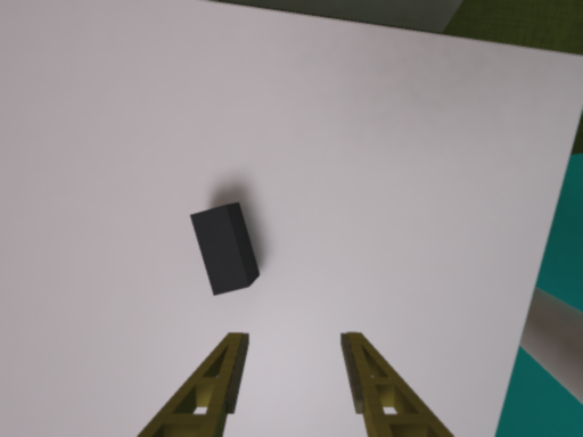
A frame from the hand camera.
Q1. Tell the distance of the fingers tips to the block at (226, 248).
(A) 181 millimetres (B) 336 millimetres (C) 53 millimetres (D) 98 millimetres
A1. (A)

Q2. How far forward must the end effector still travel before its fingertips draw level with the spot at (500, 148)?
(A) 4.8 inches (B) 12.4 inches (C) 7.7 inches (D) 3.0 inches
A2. (C)

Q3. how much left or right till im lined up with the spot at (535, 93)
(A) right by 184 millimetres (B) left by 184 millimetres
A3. (A)

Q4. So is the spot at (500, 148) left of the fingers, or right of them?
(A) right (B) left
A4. (A)

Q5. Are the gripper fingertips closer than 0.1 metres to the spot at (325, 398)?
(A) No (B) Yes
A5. (A)

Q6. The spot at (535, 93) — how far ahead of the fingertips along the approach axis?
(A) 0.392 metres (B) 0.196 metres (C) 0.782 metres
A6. (B)

